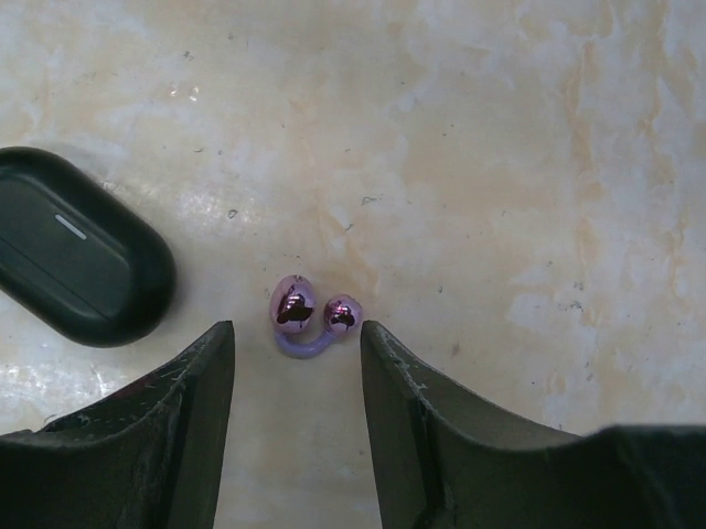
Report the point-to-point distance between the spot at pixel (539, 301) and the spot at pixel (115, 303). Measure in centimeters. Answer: 14.5
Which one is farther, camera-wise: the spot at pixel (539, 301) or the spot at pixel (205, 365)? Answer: spot at pixel (539, 301)
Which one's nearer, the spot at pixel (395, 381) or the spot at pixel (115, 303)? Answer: spot at pixel (395, 381)
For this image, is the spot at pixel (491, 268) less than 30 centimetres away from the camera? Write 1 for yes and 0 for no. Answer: 1
